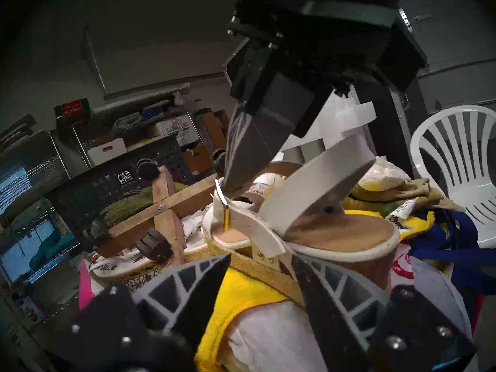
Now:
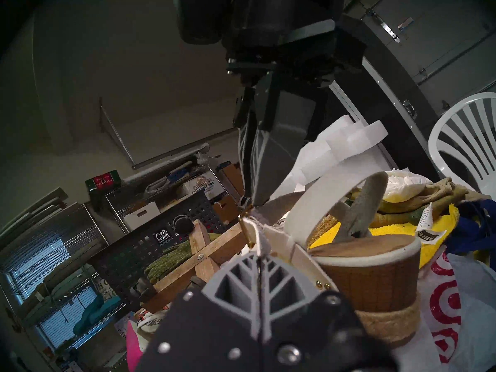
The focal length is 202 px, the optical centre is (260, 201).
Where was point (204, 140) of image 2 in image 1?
[186, 79]
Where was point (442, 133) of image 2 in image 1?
[428, 131]
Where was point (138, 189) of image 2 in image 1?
[107, 122]
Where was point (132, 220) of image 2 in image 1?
[96, 154]
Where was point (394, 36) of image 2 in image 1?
[408, 25]
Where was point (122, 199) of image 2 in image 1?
[89, 131]
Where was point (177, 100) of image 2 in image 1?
[165, 32]
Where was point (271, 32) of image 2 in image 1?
moved
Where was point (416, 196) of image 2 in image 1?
[392, 189]
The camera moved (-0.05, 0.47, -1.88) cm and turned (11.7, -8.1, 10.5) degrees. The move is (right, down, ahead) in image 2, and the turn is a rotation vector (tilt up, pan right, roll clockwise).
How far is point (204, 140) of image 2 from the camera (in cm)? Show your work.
Same point in image 1: (186, 79)
Lens distortion: too large to triangulate
Depth ≈ 305.4 cm
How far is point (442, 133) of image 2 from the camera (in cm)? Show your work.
Same point in image 1: (428, 131)
Lens distortion: too large to triangulate
Depth ≈ 80.2 cm
